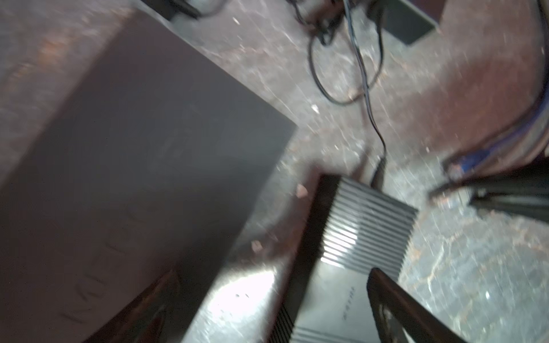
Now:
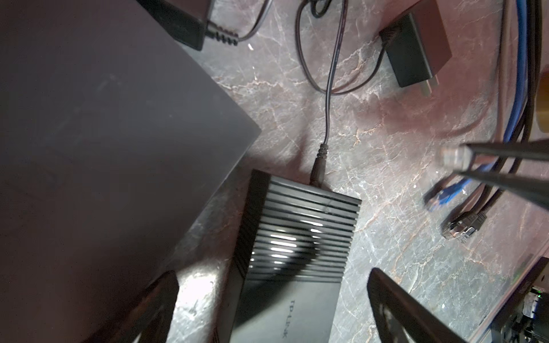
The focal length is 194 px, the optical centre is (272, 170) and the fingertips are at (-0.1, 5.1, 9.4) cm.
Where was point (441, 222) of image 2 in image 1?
[469, 193]
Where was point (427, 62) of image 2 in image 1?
[426, 15]
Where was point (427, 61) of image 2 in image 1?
[425, 14]
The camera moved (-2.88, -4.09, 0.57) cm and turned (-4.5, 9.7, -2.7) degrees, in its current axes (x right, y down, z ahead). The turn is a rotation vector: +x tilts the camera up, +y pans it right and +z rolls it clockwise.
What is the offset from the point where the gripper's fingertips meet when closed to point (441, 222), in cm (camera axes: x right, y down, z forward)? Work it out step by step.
Match in image 1: (469, 193)
Lens distortion: small
Without the rotation = (469, 193) rotated by (4.5, -9.7, 2.7) degrees = (410, 183)
Disparity in y = 183 - 222 = -39 px
Pixels from centre = 183 - 170 = 13 px
Depth = (focal length * move down - pixels from centre * move ahead) / disparity = (194 * (-4.09) - 13 * 0.57) / (-39) = (-793.46 - 7.41) / (-39) = -800.87 / (-39) = 20.5 cm
Right of the camera ≈ 18.0 cm
Down from the camera ≈ 5.2 cm
Offset = (right, down, depth) - fingertips = (18.0, 5.2, 20.5) - (-0.1, 5.1, 9.4) = (18.1, 0.1, 11.1) cm
Is that point where the fingertips would close? no
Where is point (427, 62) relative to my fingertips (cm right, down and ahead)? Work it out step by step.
Match in image 1: (426, 15)
Lens distortion: small
Without the rotation = (426, 15) rotated by (4.5, -9.7, 2.7) degrees = (393, 15)
Disparity in y = 15 - 62 = -47 px
Pixels from centre = 15 - 170 = -155 px
Depth = (focal length * move down - pixels from centre * move ahead) / disparity = (194 * (-4.09) - (-155) * 0.57) / (-47) = (-793.46 - (-88.35)) / (-47) = -705.11 / (-47) = 15.0 cm
Right of the camera ≈ 12.1 cm
Down from the camera ≈ -7.8 cm
Offset = (right, down, depth) - fingertips = (12.1, -7.8, 15.0) - (-0.1, 5.1, 9.4) = (12.2, -12.9, 5.6) cm
Is that point where the fingertips would close? no
